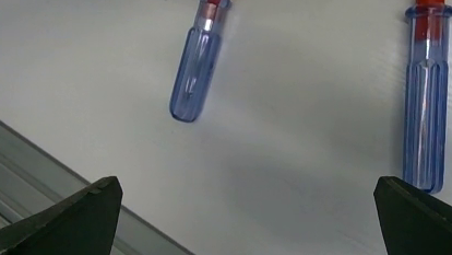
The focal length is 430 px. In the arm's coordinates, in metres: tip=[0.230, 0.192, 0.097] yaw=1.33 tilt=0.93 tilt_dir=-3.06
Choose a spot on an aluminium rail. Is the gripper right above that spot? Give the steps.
Aluminium rail: at (60, 171)
Where the gripper would land: (321, 164)
Gap right in the picture ≈ -0.201 m
Gap up in the picture ≈ -0.010 m
Picture right, in the arm's axes = (cos(yaw), sin(yaw)) = (cos(1.33), sin(1.33)) = (0.238, 0.971)
Picture up, in the arm's axes = (-sin(yaw), cos(yaw)) = (-0.971, 0.238)
Move = gap right × picture right + gap up × picture up = -0.201 × (0.238, 0.971) + (-0.010) × (-0.971, 0.238) = (-0.038, -0.198) m
Target = tip + move = (0.230, 0.192) + (-0.038, -0.198) = (0.192, -0.006) m
Distance to move = √((-0.038)² + (-0.198)²) = 0.202 m
Lined up (within 0.02 m)? 0.202 ≥ 0.02, so no
